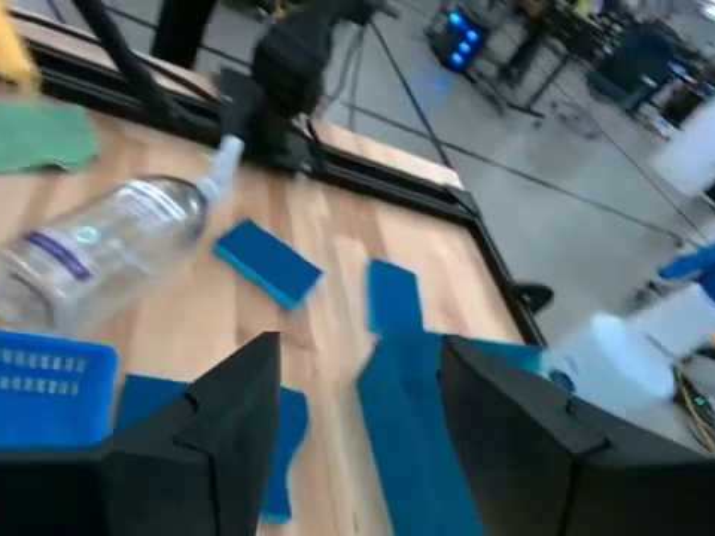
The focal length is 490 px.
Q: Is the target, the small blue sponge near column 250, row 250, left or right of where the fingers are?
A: left
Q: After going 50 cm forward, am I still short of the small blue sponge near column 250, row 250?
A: no
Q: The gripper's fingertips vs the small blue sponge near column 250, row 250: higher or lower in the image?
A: lower
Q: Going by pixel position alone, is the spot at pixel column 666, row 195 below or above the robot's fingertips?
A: above
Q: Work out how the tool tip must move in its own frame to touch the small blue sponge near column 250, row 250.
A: left by 8.0 cm / down by 10.7 cm / forward by 39.6 cm
